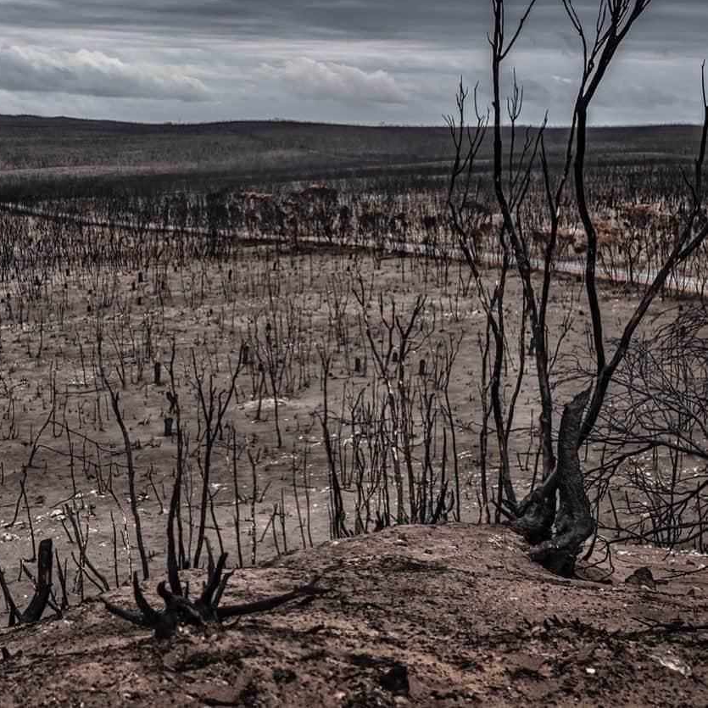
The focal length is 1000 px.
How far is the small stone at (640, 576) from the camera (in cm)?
460.9
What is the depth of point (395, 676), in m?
2.814
